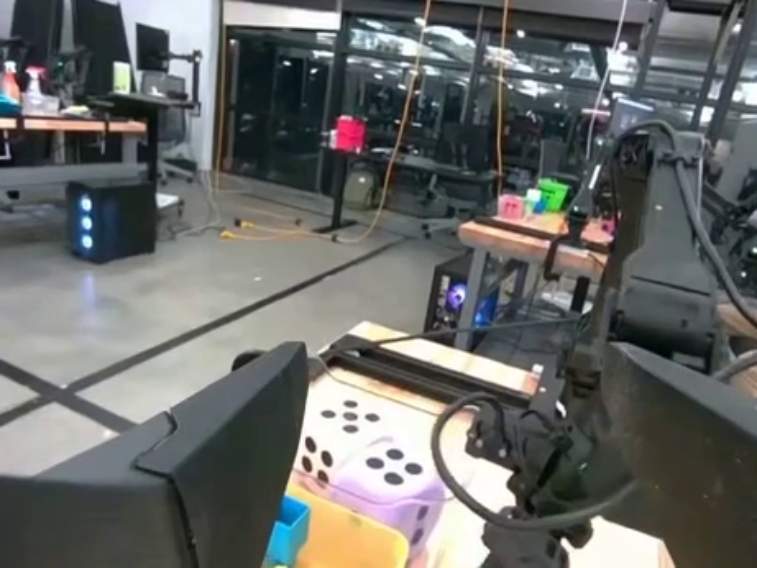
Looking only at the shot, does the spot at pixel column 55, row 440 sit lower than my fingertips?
yes

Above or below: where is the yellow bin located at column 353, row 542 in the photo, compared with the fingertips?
below

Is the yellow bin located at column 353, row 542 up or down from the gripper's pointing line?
down

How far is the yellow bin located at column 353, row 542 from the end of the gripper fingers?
approx 40.6 centimetres

